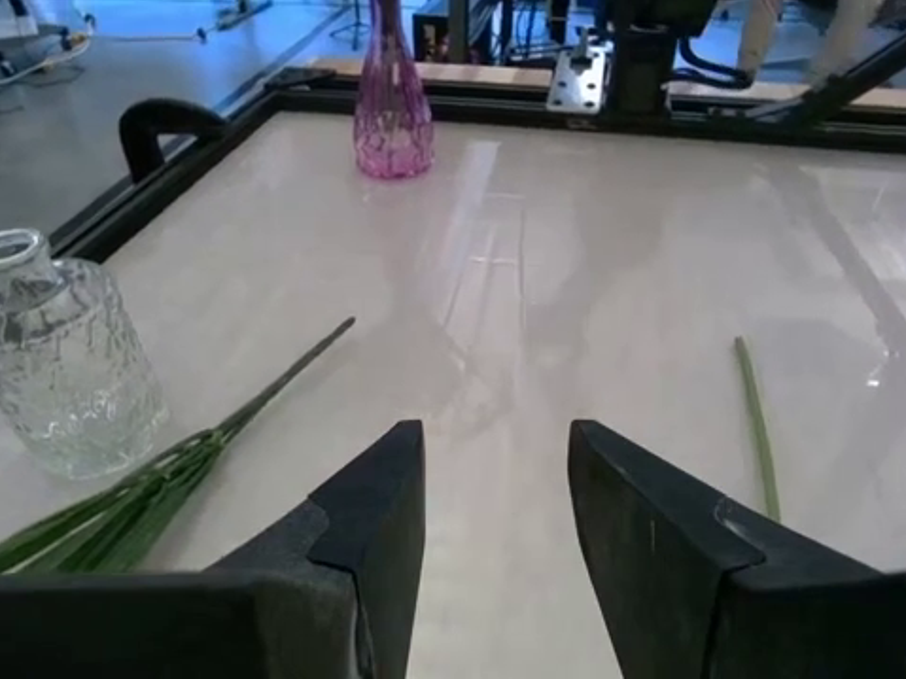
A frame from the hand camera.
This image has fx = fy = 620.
1. What's the approach distance from the fingertips to the purple vase?
42.8 centimeters
2. If you want to line up with the purple vase, is it a left or a right move?
Left
3. For the tool to point directly at the purple vase, does it move up or down in the camera picture?
Up
